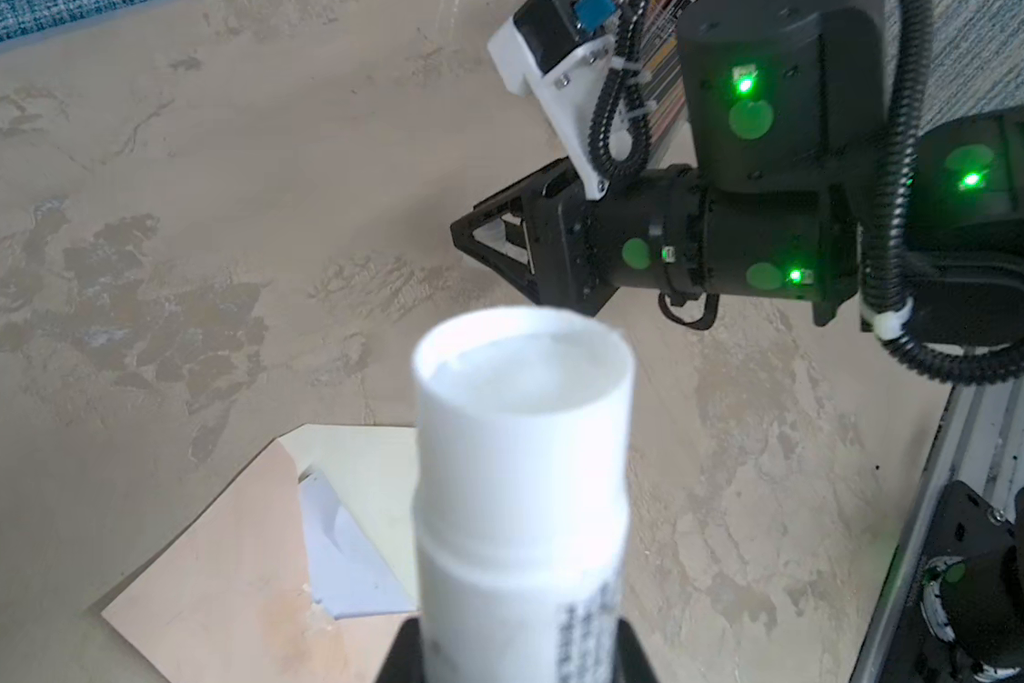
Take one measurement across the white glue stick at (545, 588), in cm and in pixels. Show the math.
True size ≈ 2.2 cm
Edge pixels: (420, 588), (618, 588)
Size in the image = 618 - 420 = 198 px
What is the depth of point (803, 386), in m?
0.50
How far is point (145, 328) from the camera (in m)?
0.37
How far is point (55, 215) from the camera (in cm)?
39.7
